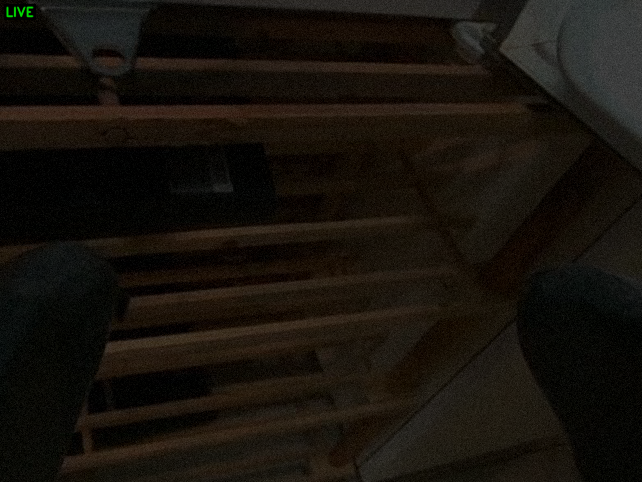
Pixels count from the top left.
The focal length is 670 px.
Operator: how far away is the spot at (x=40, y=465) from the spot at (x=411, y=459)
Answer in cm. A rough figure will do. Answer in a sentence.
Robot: Taking depth into account, the spot at (x=411, y=459) and the spot at (x=40, y=465) are 78 centimetres apart.
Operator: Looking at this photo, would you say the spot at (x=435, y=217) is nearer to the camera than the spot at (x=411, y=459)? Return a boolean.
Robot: true
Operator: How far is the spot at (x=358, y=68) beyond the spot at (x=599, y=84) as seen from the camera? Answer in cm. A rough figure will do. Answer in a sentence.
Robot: The distance from the camera to the spot at (x=358, y=68) minus the distance to the spot at (x=599, y=84) comes out to 7 centimetres.
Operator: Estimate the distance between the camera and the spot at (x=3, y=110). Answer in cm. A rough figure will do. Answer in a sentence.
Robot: The spot at (x=3, y=110) sits 21 centimetres from the camera.
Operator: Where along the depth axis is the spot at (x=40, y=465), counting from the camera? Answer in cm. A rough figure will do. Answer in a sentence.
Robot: The depth at the spot at (x=40, y=465) is 8 centimetres.
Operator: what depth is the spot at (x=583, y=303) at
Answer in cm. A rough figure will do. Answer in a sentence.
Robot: The camera sees the spot at (x=583, y=303) at a depth of 9 centimetres.
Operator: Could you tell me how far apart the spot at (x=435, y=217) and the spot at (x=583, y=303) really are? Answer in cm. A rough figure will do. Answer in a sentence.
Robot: Taking depth into account, the spot at (x=435, y=217) and the spot at (x=583, y=303) are 41 centimetres apart.
